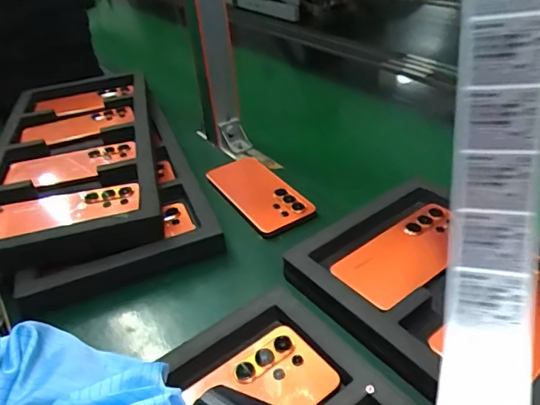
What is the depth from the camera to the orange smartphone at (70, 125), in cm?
71.7
